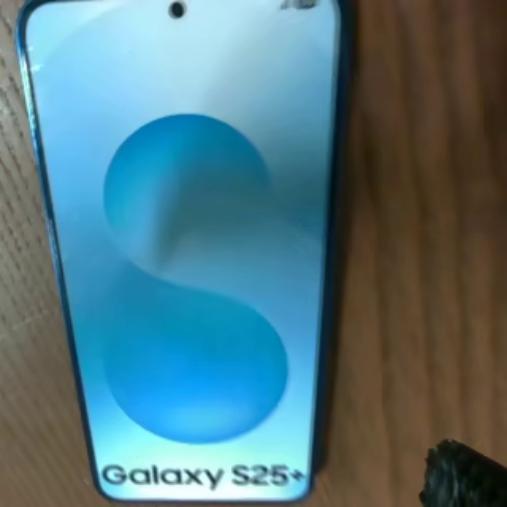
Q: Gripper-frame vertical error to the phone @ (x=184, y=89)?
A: 60 mm up
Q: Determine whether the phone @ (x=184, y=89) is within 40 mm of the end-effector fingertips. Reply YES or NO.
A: NO
